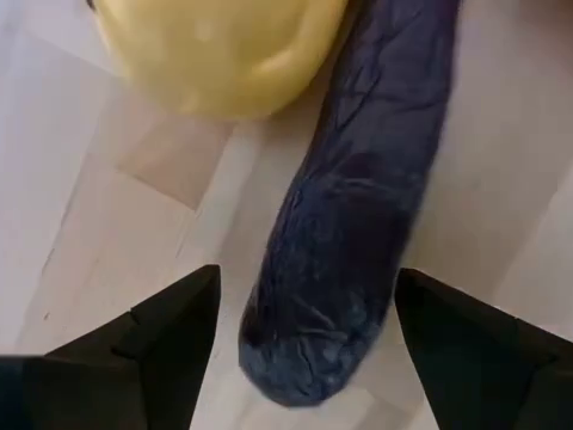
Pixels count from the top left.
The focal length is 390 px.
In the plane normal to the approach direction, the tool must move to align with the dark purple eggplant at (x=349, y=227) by 0.8 cm right and 2.1 cm up.
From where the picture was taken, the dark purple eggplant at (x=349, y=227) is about 9.6 cm away.
